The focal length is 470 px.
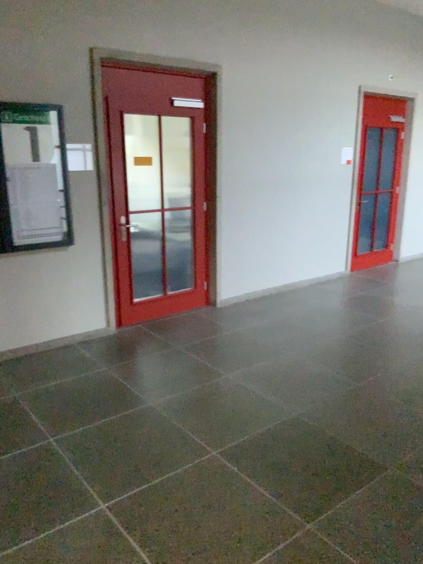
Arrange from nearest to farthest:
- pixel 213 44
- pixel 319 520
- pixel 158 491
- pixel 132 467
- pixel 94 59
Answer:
1. pixel 319 520
2. pixel 158 491
3. pixel 132 467
4. pixel 94 59
5. pixel 213 44

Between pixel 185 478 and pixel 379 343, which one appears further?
pixel 379 343

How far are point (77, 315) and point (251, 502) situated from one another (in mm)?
2528

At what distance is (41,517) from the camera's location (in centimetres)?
217

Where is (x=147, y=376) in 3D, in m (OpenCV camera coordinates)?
(-0.48, 0.76, 3.57)

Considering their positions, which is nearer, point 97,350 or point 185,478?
point 185,478

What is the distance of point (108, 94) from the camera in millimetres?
4059

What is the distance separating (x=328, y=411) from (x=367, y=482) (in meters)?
0.68

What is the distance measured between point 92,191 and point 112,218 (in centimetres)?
33

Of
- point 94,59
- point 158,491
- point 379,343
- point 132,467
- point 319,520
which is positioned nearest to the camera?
point 319,520

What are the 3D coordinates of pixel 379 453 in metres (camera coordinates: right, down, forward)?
(0.95, 1.00, 2.65)

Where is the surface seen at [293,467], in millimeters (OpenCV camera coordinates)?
(443, 1027, 2533)

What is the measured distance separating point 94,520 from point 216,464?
683mm

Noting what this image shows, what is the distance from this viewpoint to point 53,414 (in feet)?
9.92

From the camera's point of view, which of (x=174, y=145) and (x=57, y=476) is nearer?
(x=57, y=476)

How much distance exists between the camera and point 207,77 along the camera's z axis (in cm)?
458

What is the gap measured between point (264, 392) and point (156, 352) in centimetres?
110

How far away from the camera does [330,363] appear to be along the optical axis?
12.4 feet

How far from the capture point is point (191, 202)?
4.85 metres

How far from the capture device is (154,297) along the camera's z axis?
4887 mm

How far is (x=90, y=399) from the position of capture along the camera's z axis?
323cm

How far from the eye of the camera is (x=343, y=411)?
3074mm

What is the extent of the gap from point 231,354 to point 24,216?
202 cm
